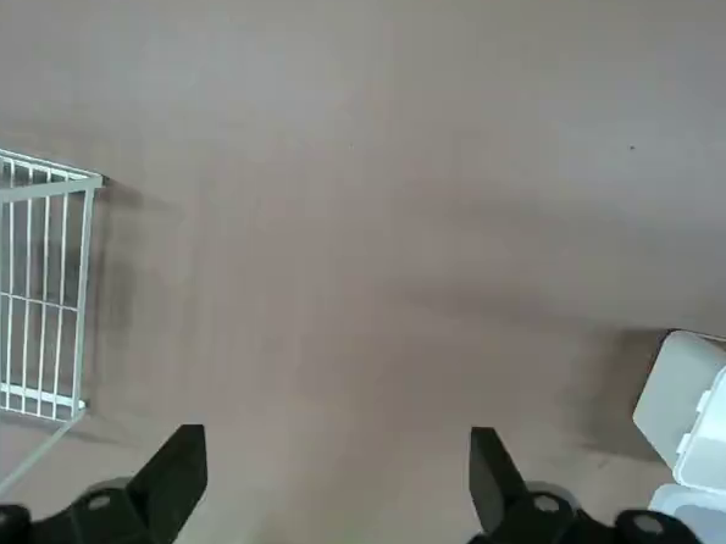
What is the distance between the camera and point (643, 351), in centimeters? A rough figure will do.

Approximately 56 cm

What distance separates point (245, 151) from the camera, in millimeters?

Approximately 519 mm

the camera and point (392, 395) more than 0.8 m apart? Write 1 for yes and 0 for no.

0

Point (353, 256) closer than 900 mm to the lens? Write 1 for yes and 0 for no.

1

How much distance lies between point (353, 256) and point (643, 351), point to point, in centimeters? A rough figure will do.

Approximately 37 cm

